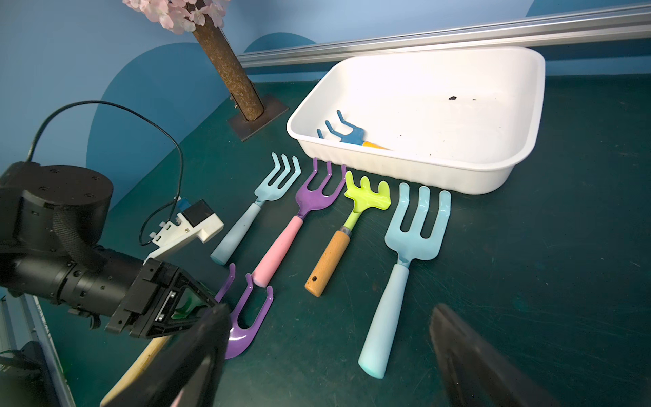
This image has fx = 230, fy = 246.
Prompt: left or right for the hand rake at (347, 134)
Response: right

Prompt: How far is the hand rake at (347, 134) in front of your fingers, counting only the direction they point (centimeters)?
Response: 40.9

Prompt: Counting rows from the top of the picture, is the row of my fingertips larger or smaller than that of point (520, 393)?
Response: smaller

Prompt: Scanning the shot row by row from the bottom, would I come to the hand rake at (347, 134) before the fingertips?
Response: no

